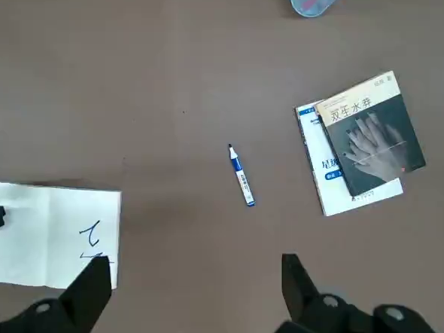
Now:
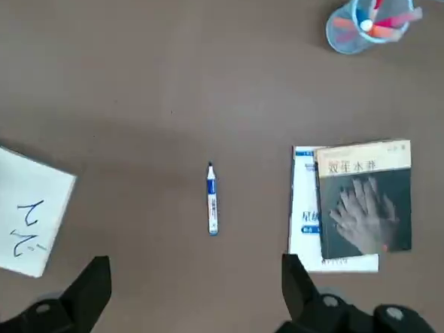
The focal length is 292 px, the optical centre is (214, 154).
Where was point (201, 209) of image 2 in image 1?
[234, 187]
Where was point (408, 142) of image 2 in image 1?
[391, 72]
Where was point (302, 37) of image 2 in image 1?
[273, 14]
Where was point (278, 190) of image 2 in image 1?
[294, 150]
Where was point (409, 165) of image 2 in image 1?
[398, 92]
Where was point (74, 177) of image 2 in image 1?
[118, 193]
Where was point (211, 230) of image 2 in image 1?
[249, 202]
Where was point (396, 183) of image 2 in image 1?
[393, 111]
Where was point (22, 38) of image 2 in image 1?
[42, 91]
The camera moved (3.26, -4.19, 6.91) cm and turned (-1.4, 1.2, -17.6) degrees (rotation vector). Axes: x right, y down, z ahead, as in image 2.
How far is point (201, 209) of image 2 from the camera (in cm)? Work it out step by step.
Same point in image 1: (234, 187)
Lens distortion: small
Without the rotation = (234, 187) rotated by (1.4, -1.2, 17.6) degrees = (218, 183)
Disparity in y = 183 - 209 = -26 px
Pixels from centre = 183 - 154 = 29 px
Depth = (focal length * move down - pixels from centre * move ahead) / disparity = (292 * (-4.19) - 29 * 6.91) / (-26) = (-1223.48 - 200.39) / (-26) = -1423.87 / (-26) = 54.8 cm
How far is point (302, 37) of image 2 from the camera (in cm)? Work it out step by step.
Same point in image 1: (273, 14)
Lens distortion: small
Without the rotation = (273, 14) rotated by (1.4, -1.2, 17.6) degrees = (308, 30)
Disparity in y = 30 - 37 = -7 px, too small to triangulate
Estimated depth ~ 51.9 cm
